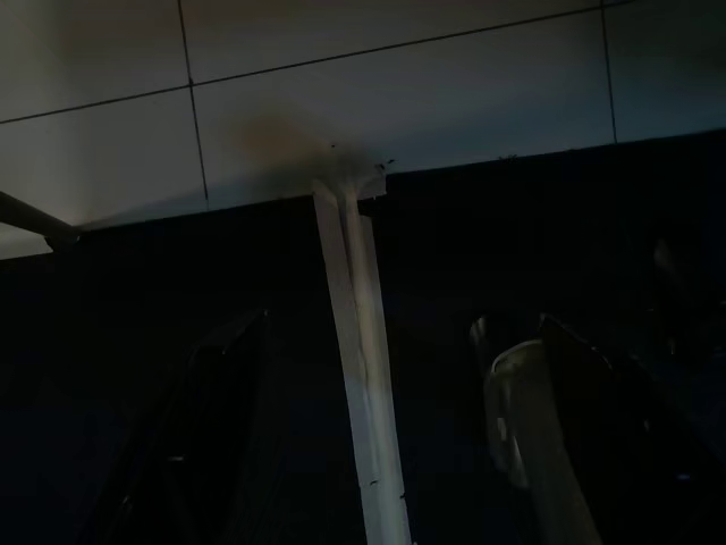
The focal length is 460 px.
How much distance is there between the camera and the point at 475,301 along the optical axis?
1.990 ft

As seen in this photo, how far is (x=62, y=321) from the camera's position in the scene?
67.6 cm

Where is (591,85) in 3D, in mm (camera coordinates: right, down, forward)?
(287, -240, 583)

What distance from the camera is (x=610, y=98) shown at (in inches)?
22.85

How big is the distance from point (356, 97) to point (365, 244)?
200mm

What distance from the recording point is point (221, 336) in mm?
89

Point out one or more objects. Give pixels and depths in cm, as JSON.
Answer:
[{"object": "pale table leg", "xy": [361, 363], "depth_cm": 63.0}]

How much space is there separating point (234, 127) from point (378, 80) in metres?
0.21

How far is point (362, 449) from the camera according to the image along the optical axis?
63.8 centimetres

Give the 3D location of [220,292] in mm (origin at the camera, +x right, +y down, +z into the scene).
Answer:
(-207, 26, 648)

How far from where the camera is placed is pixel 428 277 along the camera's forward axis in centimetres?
61.3

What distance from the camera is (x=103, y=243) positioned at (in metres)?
0.66

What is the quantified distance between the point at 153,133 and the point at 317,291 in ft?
1.07

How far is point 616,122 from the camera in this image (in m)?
0.58

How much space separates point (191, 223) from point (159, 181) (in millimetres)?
77
